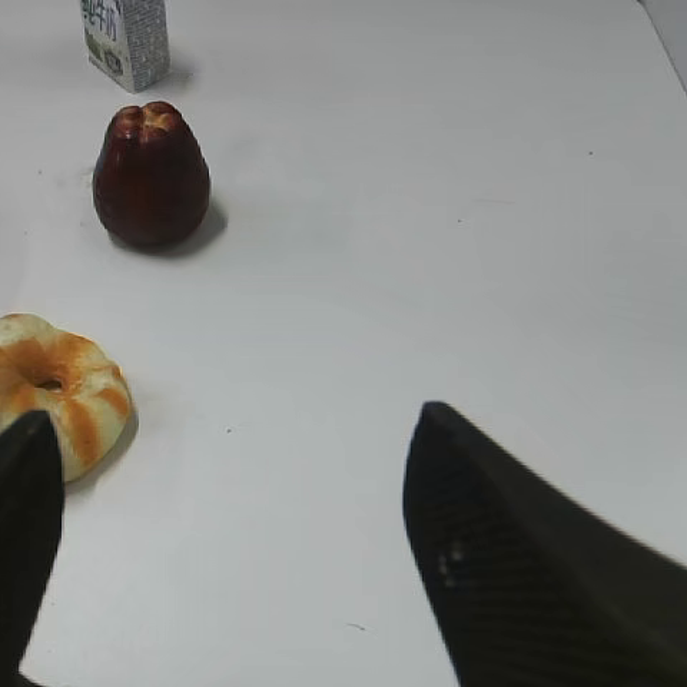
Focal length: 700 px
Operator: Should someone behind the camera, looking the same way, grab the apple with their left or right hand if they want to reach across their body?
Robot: Right.
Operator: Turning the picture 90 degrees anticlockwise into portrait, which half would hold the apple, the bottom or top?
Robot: Bottom.
